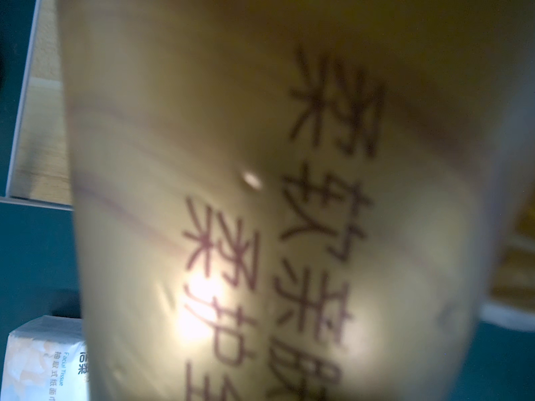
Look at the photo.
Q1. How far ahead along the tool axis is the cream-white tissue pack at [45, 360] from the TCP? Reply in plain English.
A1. Along where the gripper points, the separation between its tips and the cream-white tissue pack at [45, 360] is 0.076 m.

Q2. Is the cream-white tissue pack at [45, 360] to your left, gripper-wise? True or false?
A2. True.

